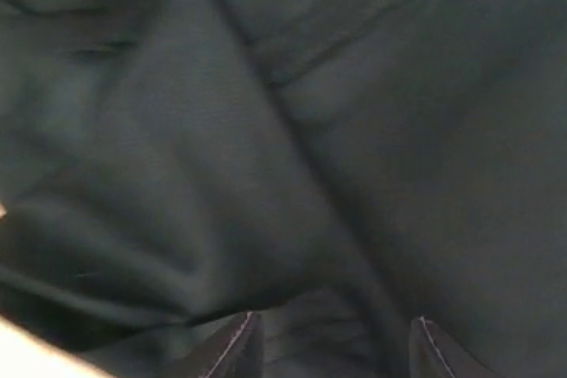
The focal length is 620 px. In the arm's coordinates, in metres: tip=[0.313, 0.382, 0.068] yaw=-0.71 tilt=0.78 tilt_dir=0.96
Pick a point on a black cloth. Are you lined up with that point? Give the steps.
Black cloth: at (533, 114)
Going straight down, the gripper lands at: (348, 302)
Error right in the picture ≈ 0.054 m
Error up in the picture ≈ 0.057 m
Picture right, in the arm's axes = (cos(yaw), sin(yaw)) = (cos(-0.71), sin(-0.71)) = (0.758, -0.652)
Picture up, in the arm's axes = (-sin(yaw), cos(yaw)) = (0.652, 0.758)
Move = error right × picture right + error up × picture up = 0.054 × (0.758, -0.652) + 0.057 × (0.652, 0.758) = (0.078, 0.008) m
New position = tip + move = (0.313, 0.382) + (0.078, 0.008) = (0.391, 0.390) m
Length of the move = √(0.078² + 0.008²) = 0.078 m
Lined up (within 0.02 m)? 0.078 ≥ 0.02, so no
